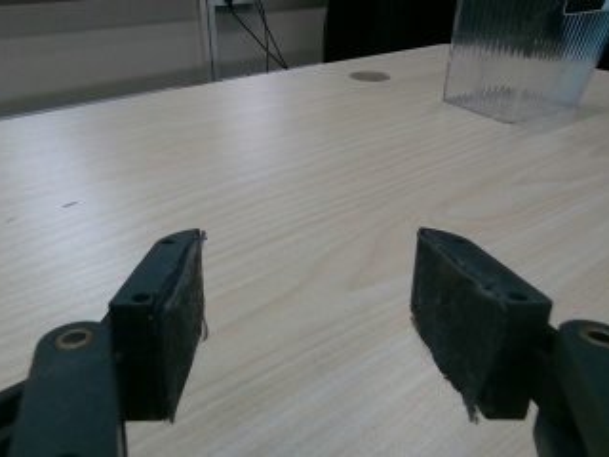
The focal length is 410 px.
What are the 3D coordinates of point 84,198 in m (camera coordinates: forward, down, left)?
(0.244, -0.018, 0.135)

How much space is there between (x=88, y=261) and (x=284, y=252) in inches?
3.83

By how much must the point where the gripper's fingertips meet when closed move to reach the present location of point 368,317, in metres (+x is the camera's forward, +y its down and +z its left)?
(0.062, 0.030, -0.025)

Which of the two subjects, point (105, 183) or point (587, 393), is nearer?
point (587, 393)

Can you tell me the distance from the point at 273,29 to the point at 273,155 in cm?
154.4

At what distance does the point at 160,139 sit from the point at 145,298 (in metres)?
0.280

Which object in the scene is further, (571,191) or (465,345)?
(571,191)

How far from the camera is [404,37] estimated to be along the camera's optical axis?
52.66 inches

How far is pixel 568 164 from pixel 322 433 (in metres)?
0.277

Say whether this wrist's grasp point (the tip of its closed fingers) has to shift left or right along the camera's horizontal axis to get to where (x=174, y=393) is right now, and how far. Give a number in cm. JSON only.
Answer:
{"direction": "left", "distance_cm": 2.6}

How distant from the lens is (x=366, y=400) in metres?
0.143

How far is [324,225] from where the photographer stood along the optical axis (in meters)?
0.232

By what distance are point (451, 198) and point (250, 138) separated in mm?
161

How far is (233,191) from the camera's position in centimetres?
25.8

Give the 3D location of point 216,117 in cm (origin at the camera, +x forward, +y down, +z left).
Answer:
(36.9, -10.1, 8.1)

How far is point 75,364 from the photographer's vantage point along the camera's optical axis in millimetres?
59

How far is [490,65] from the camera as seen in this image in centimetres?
36.4

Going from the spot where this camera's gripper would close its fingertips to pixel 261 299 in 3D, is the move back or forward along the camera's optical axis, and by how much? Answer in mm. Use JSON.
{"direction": "forward", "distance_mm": 67}

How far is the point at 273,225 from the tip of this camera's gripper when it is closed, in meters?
0.117

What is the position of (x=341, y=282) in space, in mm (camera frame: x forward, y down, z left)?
(193, 25, -17)

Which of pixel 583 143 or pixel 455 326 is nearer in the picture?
pixel 455 326

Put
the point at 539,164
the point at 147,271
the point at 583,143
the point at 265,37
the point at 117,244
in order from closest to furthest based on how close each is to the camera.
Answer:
the point at 147,271 < the point at 117,244 < the point at 539,164 < the point at 583,143 < the point at 265,37

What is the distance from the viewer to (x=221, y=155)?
0.302m

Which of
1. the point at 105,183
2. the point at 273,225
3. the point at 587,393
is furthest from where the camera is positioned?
the point at 105,183

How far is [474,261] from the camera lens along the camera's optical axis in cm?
8.4

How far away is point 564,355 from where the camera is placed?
65mm

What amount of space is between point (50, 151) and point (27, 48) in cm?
123.4
